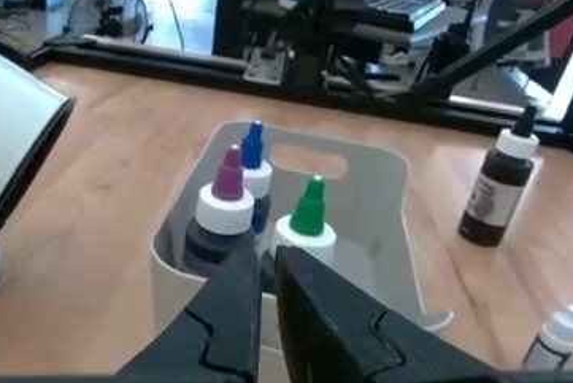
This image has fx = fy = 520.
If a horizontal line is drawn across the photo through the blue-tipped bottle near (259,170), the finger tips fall below it.
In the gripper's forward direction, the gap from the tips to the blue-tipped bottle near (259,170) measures 170 mm.
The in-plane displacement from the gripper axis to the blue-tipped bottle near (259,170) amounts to 14 mm right and 41 mm down.
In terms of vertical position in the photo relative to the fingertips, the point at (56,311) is further down.
